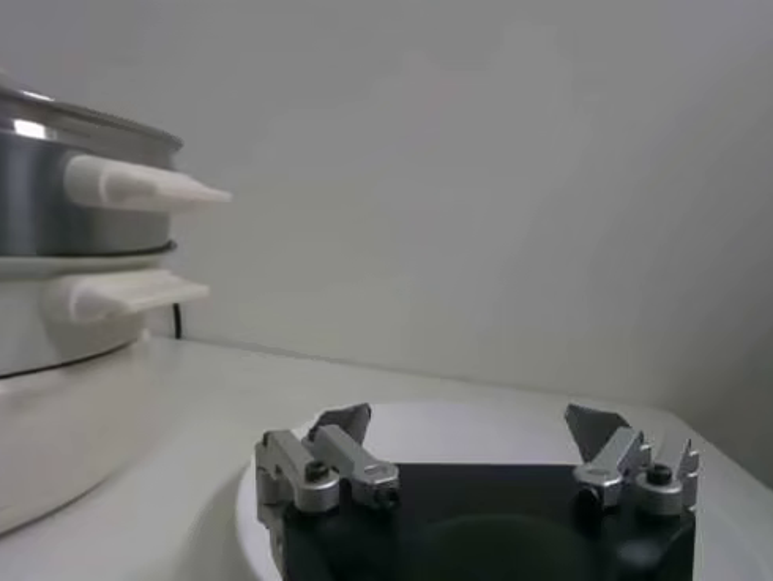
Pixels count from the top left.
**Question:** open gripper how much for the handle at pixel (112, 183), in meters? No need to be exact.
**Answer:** I'd put it at 0.02 m.

